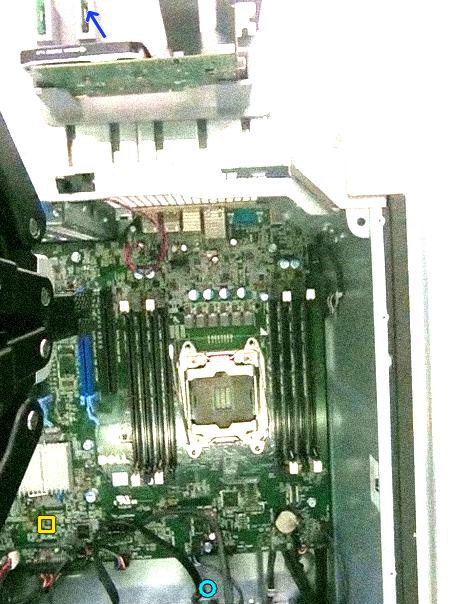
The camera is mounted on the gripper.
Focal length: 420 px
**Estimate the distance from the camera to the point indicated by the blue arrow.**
33.9cm

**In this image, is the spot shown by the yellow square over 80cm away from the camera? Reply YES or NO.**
NO

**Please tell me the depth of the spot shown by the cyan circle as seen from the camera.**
37.8cm

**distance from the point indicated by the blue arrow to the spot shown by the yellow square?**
44.5cm

